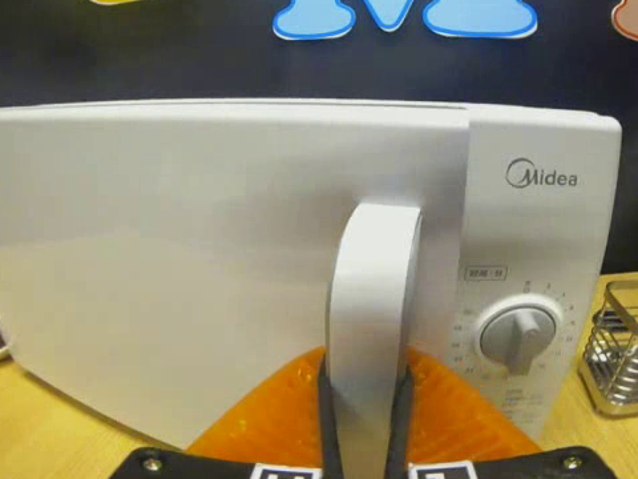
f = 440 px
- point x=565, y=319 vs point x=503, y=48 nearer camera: Point x=565, y=319
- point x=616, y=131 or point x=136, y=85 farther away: Point x=136, y=85
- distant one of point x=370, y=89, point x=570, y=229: Point x=370, y=89
